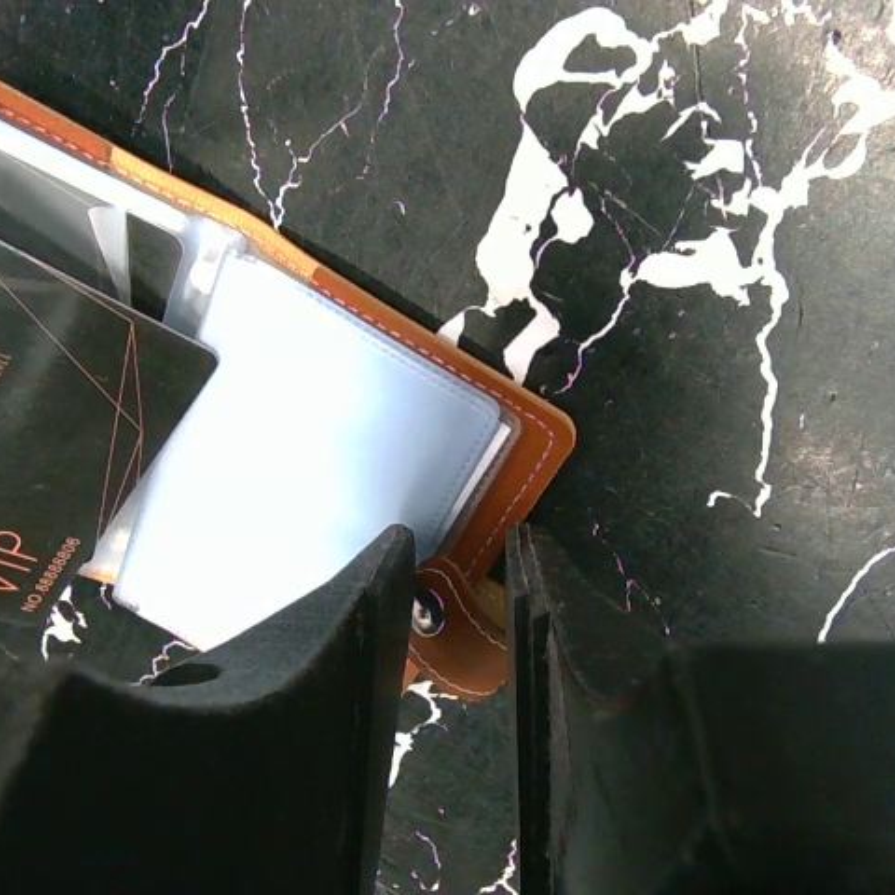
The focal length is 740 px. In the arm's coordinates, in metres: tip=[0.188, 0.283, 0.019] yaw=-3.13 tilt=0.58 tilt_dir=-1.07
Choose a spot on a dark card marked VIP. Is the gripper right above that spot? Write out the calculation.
Dark card marked VIP: pixel (13, 467)
Where the gripper would land: (459, 537)
Gap right in the image ≈ -0.087 m
Gap up in the image ≈ 0.013 m
Image right, in the arm's axes = (cos(yaw), sin(yaw)) = (cos(-3.13), sin(-3.13)) = (-1.000, -0.012)
Image up, in the arm's axes = (-sin(yaw), cos(yaw)) = (0.012, -1.000)
Move = gap right × image right + gap up × image up = -0.087 × (-1.000, -0.012) + 0.013 × (0.012, -1.000) = (0.087, -0.012) m
Goal = tip + move = (0.188, 0.283) + (0.087, -0.012) = (0.275, 0.271) m
Length of the move = √(0.087² + (-0.012)²) = 0.088 m
Lined up (within 0.02 m)? 0.088 ≥ 0.02, so no
